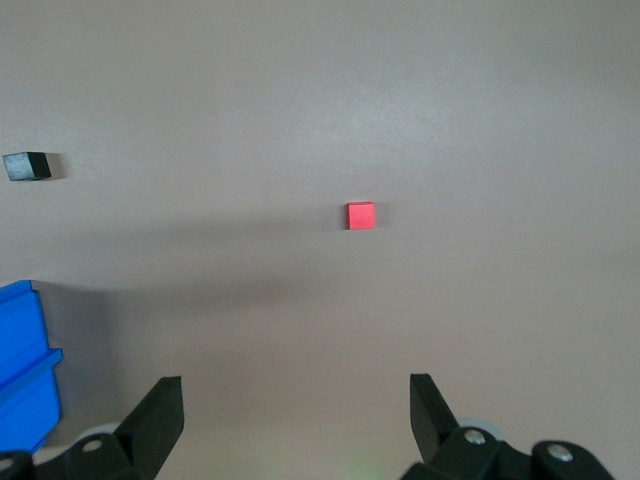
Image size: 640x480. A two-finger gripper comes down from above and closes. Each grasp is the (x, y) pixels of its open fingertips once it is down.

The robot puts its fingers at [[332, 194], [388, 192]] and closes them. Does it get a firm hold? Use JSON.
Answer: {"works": false, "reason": "slips"}

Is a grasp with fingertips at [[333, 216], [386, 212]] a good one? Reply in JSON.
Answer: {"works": true}

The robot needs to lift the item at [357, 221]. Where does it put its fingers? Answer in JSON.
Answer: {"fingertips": [[341, 214], [379, 214]]}

